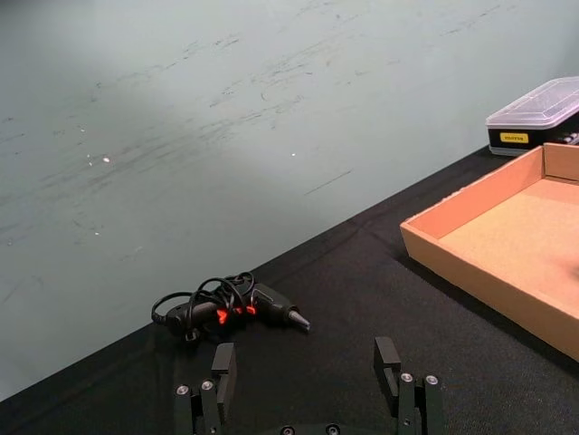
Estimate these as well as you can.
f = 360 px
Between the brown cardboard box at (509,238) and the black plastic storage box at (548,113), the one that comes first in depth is the brown cardboard box.
